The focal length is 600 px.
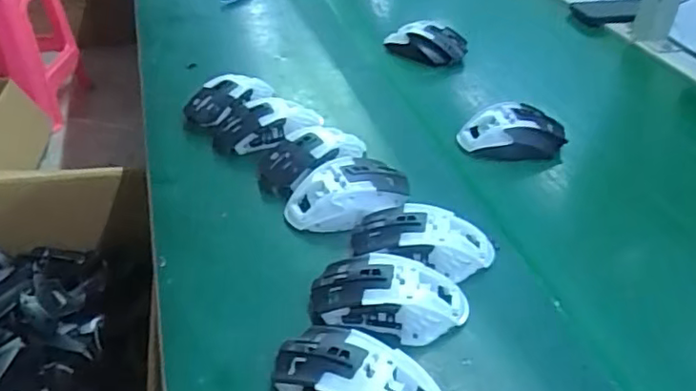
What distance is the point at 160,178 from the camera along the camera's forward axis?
0.609 meters

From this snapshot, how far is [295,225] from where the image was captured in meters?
0.541

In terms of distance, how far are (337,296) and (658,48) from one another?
674 mm

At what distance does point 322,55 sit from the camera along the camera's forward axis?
78.6cm

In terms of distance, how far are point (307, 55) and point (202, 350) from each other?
46.1 cm

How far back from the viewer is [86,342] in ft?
2.176

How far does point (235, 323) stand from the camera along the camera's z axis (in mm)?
463

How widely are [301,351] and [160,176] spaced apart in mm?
282

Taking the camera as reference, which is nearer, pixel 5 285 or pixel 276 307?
pixel 276 307

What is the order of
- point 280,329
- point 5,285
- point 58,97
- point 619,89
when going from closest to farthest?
point 280,329, point 5,285, point 619,89, point 58,97

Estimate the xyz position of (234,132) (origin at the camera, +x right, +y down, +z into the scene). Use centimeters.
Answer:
(-12.0, -6.7, 63.5)

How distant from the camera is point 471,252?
491mm

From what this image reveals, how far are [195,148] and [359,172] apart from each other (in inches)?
7.87

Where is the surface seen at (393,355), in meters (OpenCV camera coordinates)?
(0.030, 0.106, 0.400)

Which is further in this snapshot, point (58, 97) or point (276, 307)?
point (58, 97)

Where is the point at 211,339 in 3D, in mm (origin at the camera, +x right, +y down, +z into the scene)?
(-102, 108, 450)

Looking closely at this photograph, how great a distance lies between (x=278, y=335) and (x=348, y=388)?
8.9 cm

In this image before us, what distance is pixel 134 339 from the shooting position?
663mm

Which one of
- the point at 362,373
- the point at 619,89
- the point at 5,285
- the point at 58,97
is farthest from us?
the point at 58,97

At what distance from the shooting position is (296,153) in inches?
23.09

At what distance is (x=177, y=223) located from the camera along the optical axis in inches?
21.82

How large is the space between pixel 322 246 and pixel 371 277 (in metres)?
0.089

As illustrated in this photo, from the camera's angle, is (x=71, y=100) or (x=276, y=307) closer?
(x=276, y=307)
